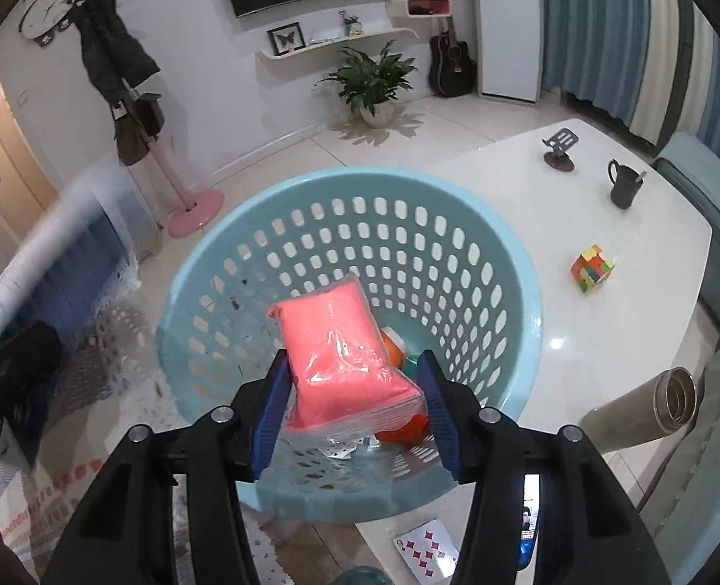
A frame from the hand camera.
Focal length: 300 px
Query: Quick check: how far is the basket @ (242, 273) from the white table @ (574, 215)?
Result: 66 centimeters.
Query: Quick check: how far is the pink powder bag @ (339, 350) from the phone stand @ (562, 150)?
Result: 80 centimeters.
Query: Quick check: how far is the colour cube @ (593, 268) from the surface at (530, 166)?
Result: 35 centimeters.
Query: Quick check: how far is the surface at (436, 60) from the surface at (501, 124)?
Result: 71 centimeters.
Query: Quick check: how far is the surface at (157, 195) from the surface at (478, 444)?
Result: 192 centimeters.
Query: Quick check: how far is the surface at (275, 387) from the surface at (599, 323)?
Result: 52 centimeters.
